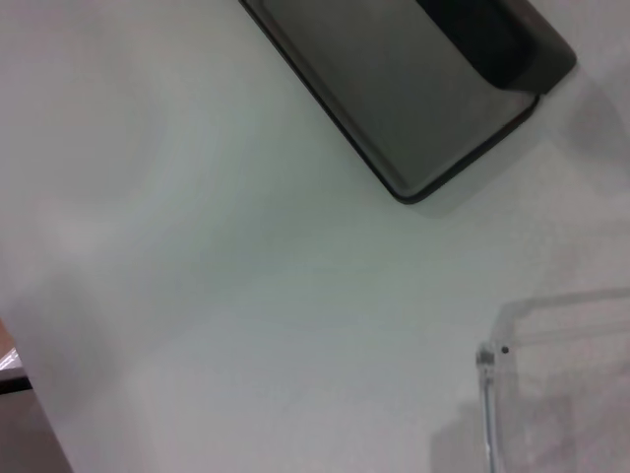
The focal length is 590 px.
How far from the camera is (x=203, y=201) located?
27.4 centimetres

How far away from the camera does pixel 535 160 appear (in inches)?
9.68

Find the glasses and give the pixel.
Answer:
(551, 385)

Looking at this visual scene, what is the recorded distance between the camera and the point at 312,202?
263 mm

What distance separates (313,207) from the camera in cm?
26.3

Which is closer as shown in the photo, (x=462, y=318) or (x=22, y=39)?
(x=462, y=318)

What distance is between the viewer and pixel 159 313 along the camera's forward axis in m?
0.272

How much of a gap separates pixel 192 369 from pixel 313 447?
0.208 feet

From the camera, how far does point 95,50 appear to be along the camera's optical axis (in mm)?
294

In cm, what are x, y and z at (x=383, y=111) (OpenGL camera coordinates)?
(2.6, 5.4, -25.5)

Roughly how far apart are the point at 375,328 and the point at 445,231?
50mm

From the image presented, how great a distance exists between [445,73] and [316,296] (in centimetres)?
10.9

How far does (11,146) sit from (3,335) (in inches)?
3.66

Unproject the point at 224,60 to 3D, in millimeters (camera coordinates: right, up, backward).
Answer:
(-45, 83, -279)

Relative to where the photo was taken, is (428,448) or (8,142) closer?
(428,448)

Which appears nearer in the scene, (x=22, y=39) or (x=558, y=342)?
(x=558, y=342)

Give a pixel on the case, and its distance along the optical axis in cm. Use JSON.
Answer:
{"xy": [413, 89], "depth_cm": 25.3}

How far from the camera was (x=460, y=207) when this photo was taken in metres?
0.250

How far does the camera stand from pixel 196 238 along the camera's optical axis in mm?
273
